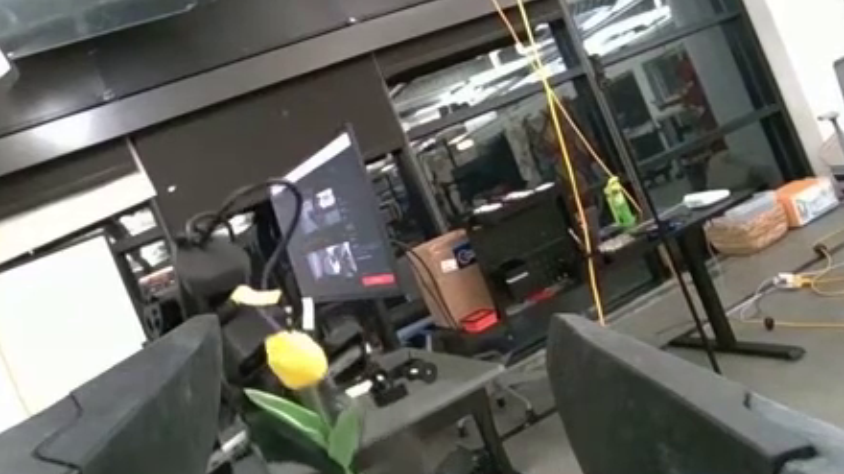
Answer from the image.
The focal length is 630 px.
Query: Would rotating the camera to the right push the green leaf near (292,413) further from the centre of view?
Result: Yes.
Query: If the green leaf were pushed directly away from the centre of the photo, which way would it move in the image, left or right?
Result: Left.
